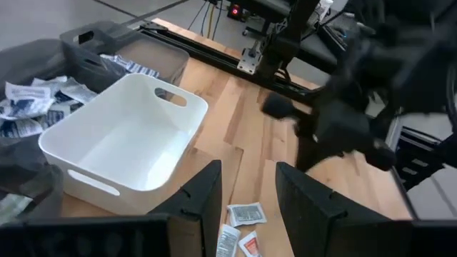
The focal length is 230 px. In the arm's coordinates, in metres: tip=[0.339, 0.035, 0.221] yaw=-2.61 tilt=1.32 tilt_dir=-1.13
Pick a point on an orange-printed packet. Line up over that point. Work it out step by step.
Orange-printed packet: pixel (248, 243)
Where the gripper would land: below the image
Offset right in the image ≈ 0.084 m
Offset up in the image ≈ 0.086 m
Image right, in the arm's axes = (cos(yaw), sin(yaw)) = (cos(-2.61), sin(-2.61)) = (-0.862, -0.507)
Image up, in the arm's axes = (-sin(yaw), cos(yaw)) = (0.507, -0.862)
Move = offset right × image right + offset up × image up = 0.084 × (-0.862, -0.507) + 0.086 × (0.507, -0.862) = (-0.029, -0.117) m
Target = tip + move = (0.339, 0.035) + (-0.029, -0.117) = (0.310, -0.082) m
Length of the move = √((-0.029)² + (-0.117)²) = 0.121 m
Lined up already (within 0.02 m)? 0.121 ≥ 0.02, so no
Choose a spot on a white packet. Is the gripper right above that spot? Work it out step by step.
White packet: pixel (246, 213)
Where the gripper would land: below the image
Offset right in the image ≈ 0.083 m
Offset up in the image ≈ 0.129 m
Image right, in the arm's axes = (cos(yaw), sin(yaw)) = (cos(-2.61), sin(-2.61)) = (-0.862, -0.507)
Image up, in the arm's axes = (-sin(yaw), cos(yaw)) = (0.507, -0.862)
Move = offset right × image right + offset up × image up = 0.083 × (-0.862, -0.507) + 0.129 × (0.507, -0.862) = (-0.006, -0.153) m
Target = tip + move = (0.339, 0.035) + (-0.006, -0.153) = (0.333, -0.118) m
Length of the move = √((-0.006)² + (-0.153)²) = 0.153 m
Lined up (within 0.02 m)? 0.153 ≥ 0.02, so no
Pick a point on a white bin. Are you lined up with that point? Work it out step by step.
White bin: pixel (116, 145)
Where the gripper would land: below the image
Offset right in the image ≈ -0.128 m
Offset up in the image ≈ 0.196 m
Image right, in the arm's axes = (cos(yaw), sin(yaw)) = (cos(-2.61), sin(-2.61)) = (-0.862, -0.507)
Image up, in the arm's axes = (-sin(yaw), cos(yaw)) = (0.507, -0.862)
Move = offset right × image right + offset up × image up = -0.128 × (-0.862, -0.507) + 0.196 × (0.507, -0.862) = (0.210, -0.104) m
Target = tip + move = (0.339, 0.035) + (0.210, -0.104) = (0.549, -0.069) m
Length of the move = √(0.210² + (-0.104)²) = 0.234 m
Lined up (within 0.02 m)? 0.234 ≥ 0.02, so no
